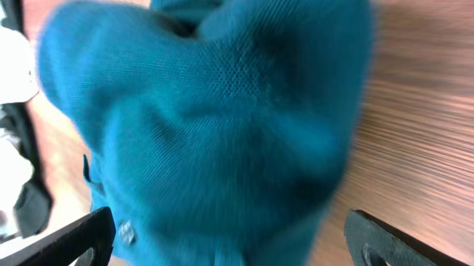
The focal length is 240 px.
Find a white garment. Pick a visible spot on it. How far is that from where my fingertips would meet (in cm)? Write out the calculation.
Where the fingertips would meet: at (234, 220), depth: about 9.5 cm
White garment: at (18, 85), depth: about 43.4 cm
Ahead = object depth - fingertip depth = 43.4 - 9.5 = 33.9 cm
Right of the fingertips: about -39.3 cm
Down from the fingertips: about -12.1 cm
Total distance = sqrt(ahead^2 + right^2 + down^2) = sqrt(33.9^2 + (-39.3)^2 + (-12.1)^2) = 53.3 cm
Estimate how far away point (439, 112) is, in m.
0.111
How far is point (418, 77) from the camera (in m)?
0.114
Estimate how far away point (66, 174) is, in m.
0.387
